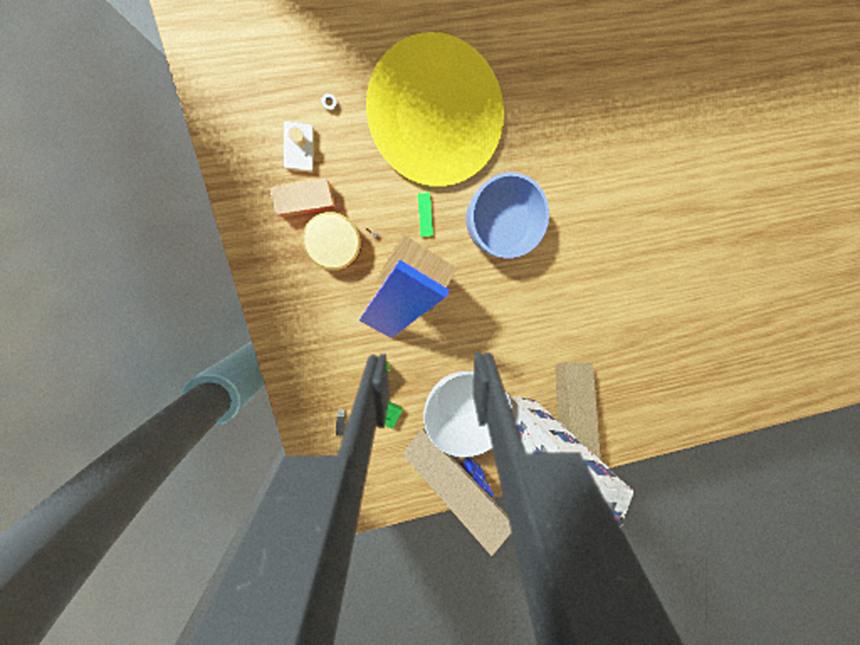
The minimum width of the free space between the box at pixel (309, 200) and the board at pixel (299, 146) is 19 millimeters.
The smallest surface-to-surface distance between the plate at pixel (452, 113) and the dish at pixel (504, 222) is 23 millimeters.
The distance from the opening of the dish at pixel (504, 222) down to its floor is 50 millimeters.
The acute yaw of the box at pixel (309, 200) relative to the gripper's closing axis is 9 deg.
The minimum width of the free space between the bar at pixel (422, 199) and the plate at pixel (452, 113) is 11 millimeters.
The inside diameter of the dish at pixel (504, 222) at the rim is 116 millimeters.
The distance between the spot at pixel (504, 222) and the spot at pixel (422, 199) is 144 millimeters.
